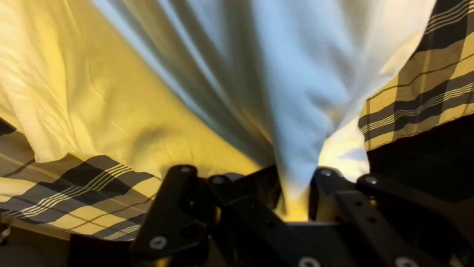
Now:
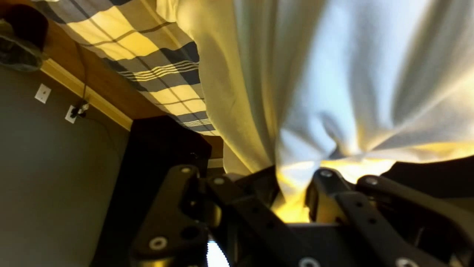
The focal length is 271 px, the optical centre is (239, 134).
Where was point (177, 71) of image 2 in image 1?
[69, 197]
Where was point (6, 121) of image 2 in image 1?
out of view
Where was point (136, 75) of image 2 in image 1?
[22, 213]
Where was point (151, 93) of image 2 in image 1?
[49, 223]
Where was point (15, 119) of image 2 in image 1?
out of view
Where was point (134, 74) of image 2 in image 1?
[20, 212]
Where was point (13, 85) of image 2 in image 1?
out of view
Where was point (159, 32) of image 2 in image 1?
[27, 170]
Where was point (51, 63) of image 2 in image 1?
out of view
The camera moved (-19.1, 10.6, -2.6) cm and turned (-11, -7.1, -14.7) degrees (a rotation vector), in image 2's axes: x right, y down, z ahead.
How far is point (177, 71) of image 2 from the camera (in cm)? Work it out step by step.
In image 1: (69, 197)
Lens distortion: small
Without the rotation = (69, 197) rotated by (11, 7.1, 14.7) degrees = (111, 105)
Shift in x = 111 - 177 = -66 px
Pixels from centre = 111 - 239 = -128 px
Depth = (focal length × move right - pixels from centre × move ahead) / shift = (271 × (-19.1) - (-128) × (-2.6)) / (-66) = (-5176.1 - 332.8) / (-66) = -5508.9 / (-66) = 83.5 cm
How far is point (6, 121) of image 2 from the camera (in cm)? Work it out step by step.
In image 1: out of view, so can't triangulate
Depth ≈ 154.5 cm
